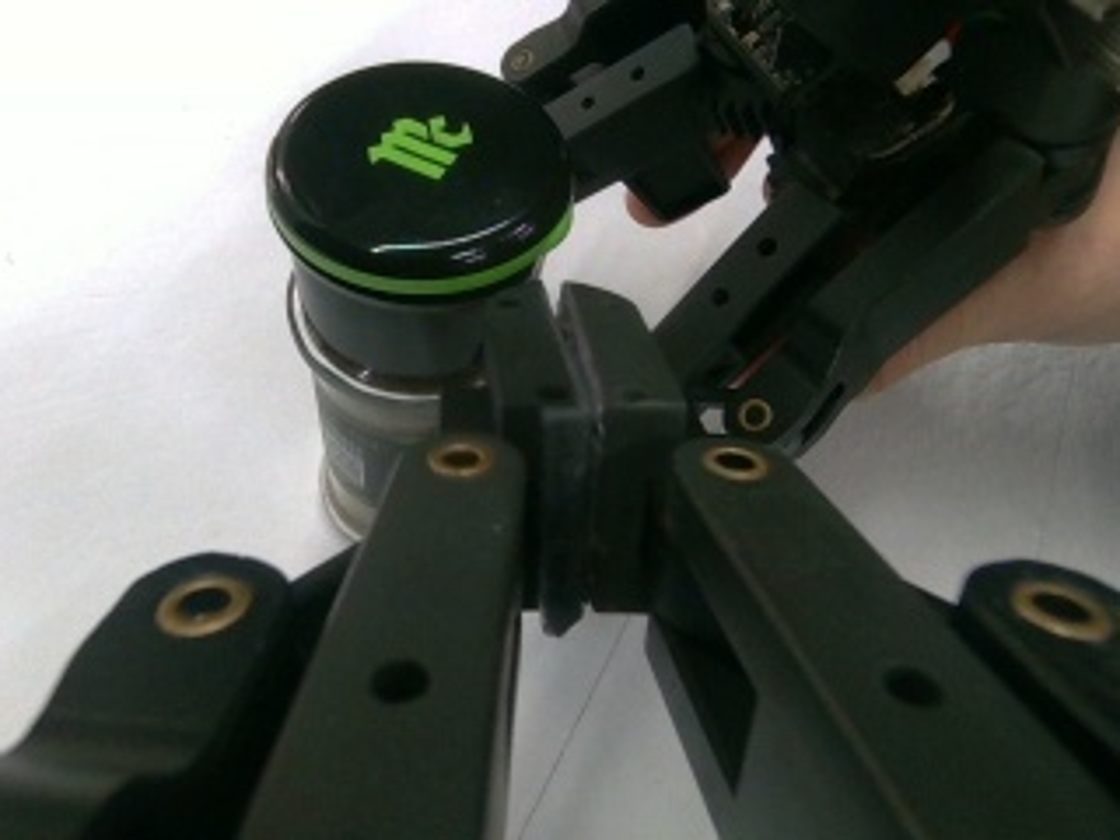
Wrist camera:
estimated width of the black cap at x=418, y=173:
3.9 centimetres
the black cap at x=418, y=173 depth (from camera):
9.8 centimetres
